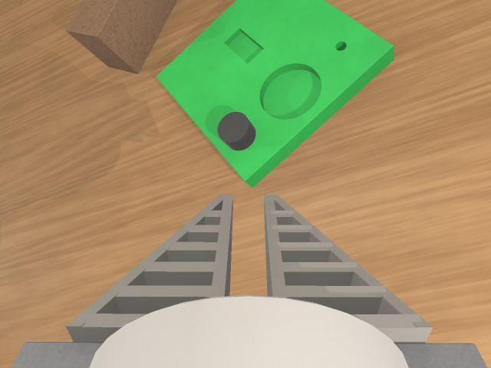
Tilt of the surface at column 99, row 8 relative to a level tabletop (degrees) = 0 degrees
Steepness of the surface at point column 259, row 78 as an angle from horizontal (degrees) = 0 degrees
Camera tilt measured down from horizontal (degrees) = 61 degrees
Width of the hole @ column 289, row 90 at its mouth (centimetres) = 5 cm
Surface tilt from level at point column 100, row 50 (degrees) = 90 degrees
